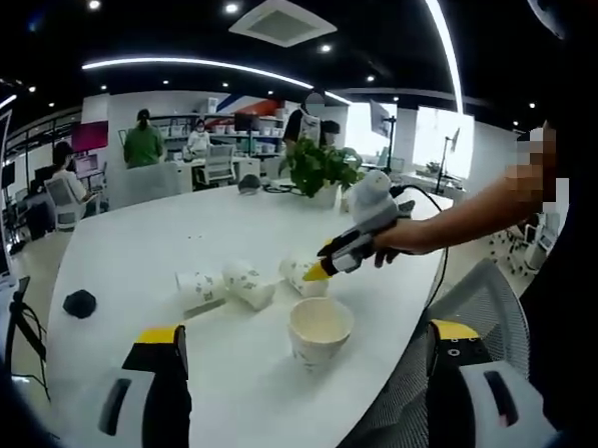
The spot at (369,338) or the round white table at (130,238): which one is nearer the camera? The spot at (369,338).
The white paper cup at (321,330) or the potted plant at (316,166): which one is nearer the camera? The white paper cup.
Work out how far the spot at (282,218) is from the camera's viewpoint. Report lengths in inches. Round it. About 31in.
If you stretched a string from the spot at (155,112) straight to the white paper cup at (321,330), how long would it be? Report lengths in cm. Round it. About 553cm.
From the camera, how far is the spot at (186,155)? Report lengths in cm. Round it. About 401cm.
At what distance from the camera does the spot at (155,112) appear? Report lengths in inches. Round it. About 142in.
